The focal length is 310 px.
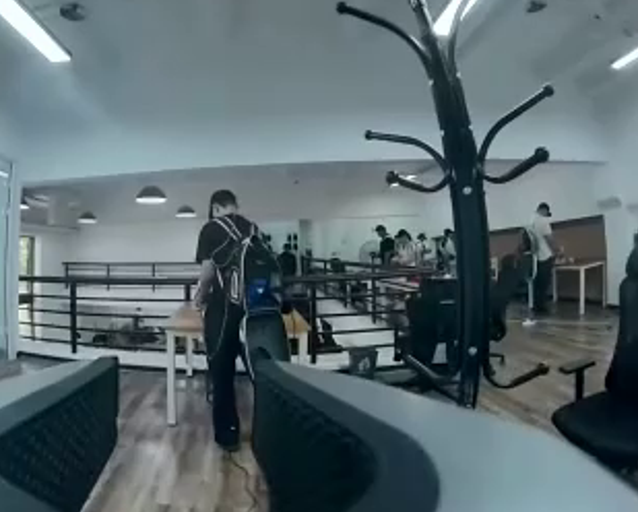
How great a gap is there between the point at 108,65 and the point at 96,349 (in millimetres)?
3310

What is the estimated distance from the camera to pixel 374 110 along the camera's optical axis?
10.709 ft

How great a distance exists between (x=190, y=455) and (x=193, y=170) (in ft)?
8.068

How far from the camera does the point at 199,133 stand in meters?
2.834

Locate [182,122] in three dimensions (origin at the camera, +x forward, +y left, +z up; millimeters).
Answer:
(2793, 1319, 1374)

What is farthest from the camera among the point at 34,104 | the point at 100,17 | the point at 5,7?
the point at 34,104

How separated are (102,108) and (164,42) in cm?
102.6

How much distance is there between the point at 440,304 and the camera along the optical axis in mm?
2153

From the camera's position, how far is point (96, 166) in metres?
2.567

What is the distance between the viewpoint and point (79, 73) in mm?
2386

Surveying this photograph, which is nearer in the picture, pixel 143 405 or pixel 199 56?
pixel 143 405

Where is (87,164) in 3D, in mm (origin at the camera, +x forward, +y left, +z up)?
(2543, 2357, 950)

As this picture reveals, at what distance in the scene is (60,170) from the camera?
2463mm

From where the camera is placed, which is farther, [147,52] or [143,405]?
[147,52]

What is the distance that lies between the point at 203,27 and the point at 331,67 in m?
1.443

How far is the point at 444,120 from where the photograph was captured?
503 mm

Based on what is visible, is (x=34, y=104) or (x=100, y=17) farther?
(x=34, y=104)

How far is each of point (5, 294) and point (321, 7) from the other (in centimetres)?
458.2

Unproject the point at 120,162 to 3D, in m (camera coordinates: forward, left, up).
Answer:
(2.636, 1.969, 0.957)

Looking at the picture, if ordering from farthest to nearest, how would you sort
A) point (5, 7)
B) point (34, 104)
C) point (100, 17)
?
point (34, 104) > point (100, 17) > point (5, 7)

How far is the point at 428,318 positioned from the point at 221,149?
7.568ft

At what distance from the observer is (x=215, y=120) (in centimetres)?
287.4

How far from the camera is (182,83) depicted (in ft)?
9.133
